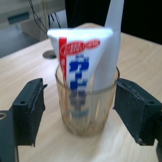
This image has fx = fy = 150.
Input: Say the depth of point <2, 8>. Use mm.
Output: 1091 mm
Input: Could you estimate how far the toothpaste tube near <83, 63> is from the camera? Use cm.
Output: 14.8 cm
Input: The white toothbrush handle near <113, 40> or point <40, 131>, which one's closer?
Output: the white toothbrush handle near <113, 40>
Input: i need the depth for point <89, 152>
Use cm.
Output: 20.5 cm
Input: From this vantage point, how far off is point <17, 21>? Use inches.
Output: 48.9 in
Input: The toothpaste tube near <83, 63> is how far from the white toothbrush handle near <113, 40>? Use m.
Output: 0.041 m
